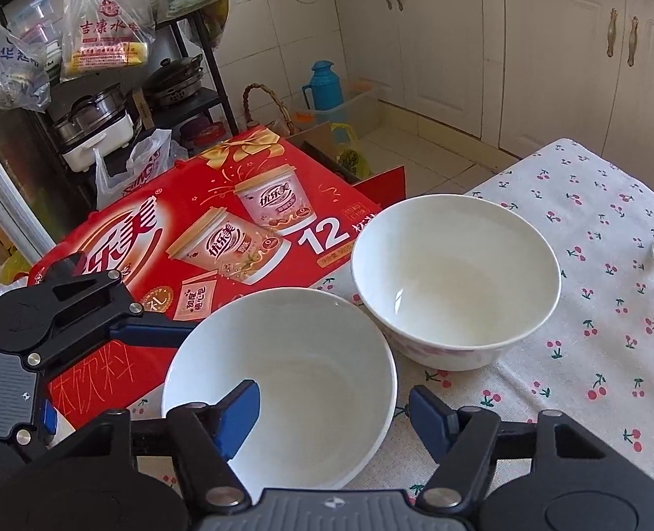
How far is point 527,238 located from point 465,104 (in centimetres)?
120.1

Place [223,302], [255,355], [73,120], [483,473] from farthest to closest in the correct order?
[73,120] → [223,302] → [255,355] → [483,473]

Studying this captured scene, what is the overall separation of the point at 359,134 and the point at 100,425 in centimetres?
157.1

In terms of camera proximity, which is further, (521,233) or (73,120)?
(73,120)

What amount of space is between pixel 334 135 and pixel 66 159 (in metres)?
0.873

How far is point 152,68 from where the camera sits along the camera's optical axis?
44.20 inches

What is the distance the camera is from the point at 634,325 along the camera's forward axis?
0.185m

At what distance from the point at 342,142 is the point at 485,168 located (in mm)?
540

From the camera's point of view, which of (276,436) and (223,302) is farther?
(223,302)

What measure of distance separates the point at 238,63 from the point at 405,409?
1.519 metres

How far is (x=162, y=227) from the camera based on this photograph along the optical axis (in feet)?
1.295

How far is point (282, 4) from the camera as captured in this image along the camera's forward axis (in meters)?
1.251

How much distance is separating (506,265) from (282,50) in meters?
1.536

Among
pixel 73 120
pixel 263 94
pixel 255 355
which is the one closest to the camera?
pixel 255 355

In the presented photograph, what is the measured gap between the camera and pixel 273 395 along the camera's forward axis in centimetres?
18.4

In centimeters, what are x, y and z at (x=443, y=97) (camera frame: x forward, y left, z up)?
(125.1, -43.1, 64.7)

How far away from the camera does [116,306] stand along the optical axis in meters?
0.169

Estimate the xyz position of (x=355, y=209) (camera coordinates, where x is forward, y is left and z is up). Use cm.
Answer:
(34.7, -2.7, 5.3)

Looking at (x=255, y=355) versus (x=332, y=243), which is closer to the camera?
(x=255, y=355)

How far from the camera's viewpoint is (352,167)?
1209 mm

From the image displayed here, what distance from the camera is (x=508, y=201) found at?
0.284 meters

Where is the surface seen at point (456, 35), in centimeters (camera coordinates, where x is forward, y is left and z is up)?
(101.2, -42.5, 79.0)

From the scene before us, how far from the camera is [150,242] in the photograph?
38.1cm
